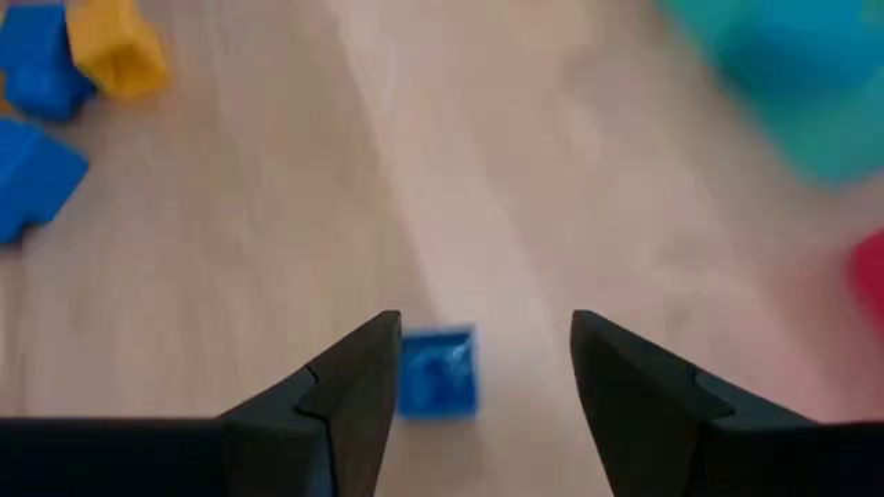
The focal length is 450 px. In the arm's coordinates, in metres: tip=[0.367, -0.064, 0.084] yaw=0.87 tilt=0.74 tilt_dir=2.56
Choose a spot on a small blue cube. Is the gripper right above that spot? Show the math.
Small blue cube: at (441, 372)
Spot straight below the gripper: (491, 369)
Offset right in the picture: about -0.019 m
Offset up in the picture: about -0.003 m
Picture right, in the arm's axes = (cos(yaw), sin(yaw)) = (cos(0.87), sin(0.87)) = (0.645, 0.764)
Picture up, in the arm's axes = (-sin(yaw), cos(yaw)) = (-0.764, 0.645)
Move = offset right * picture right + offset up * picture up = -0.019 * (0.645, 0.764) + (-0.003) * (-0.764, 0.645) = (-0.010, -0.016) m
Target = tip + move = (0.367, -0.064) + (-0.010, -0.016) = (0.357, -0.080) m
Distance to move = sqrt((-0.010)^2 + (-0.016)^2) = 0.019 m
Lined up (within 0.02 m)? 0.019 < 0.02, so yes
